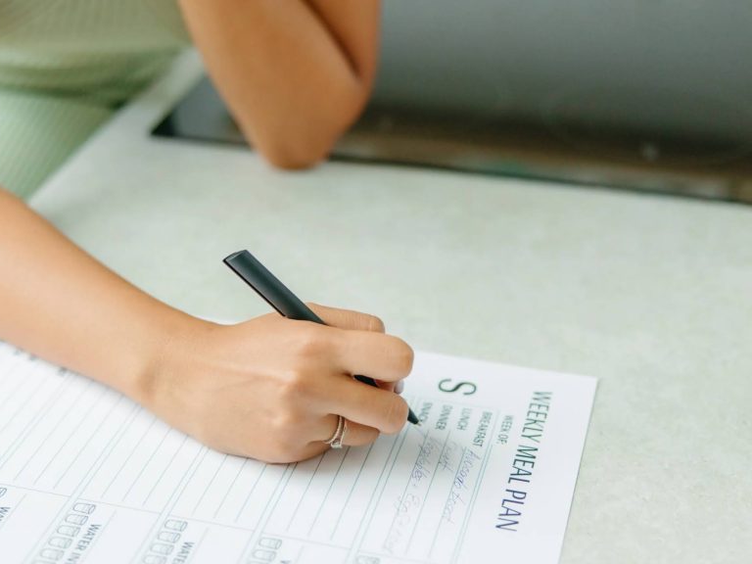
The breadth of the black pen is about 0.011m.
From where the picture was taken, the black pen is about 0.870m away.
